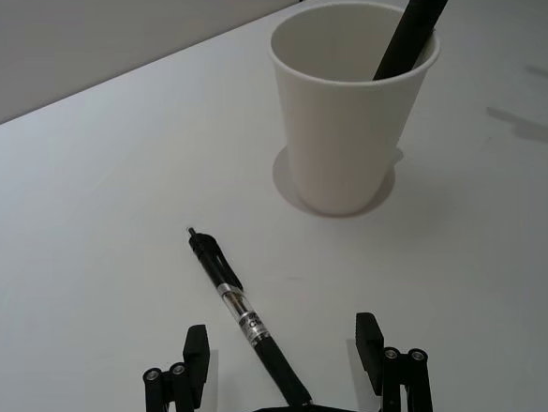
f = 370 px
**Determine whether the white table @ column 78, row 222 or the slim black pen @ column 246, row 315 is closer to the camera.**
slim black pen

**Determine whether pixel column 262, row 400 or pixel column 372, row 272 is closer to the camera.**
pixel column 262, row 400

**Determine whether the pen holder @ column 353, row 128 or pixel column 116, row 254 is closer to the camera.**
pen holder @ column 353, row 128

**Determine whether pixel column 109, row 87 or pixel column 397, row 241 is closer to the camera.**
pixel column 397, row 241

